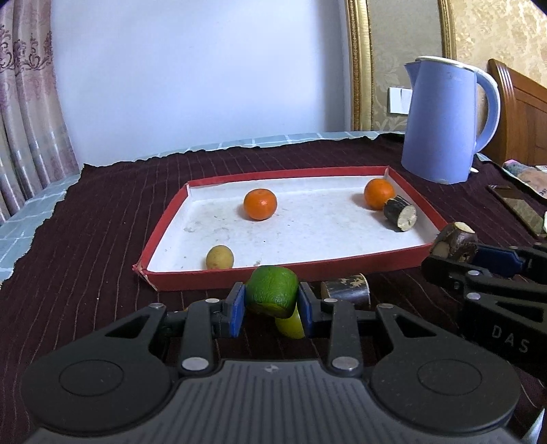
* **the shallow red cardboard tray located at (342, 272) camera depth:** 22.1 cm
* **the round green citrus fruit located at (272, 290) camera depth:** 13.6 cm
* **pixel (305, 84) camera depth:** 79.4 cm
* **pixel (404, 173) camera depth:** 42.7 cm
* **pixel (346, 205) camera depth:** 33.8 cm
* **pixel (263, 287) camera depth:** 13.8 cm
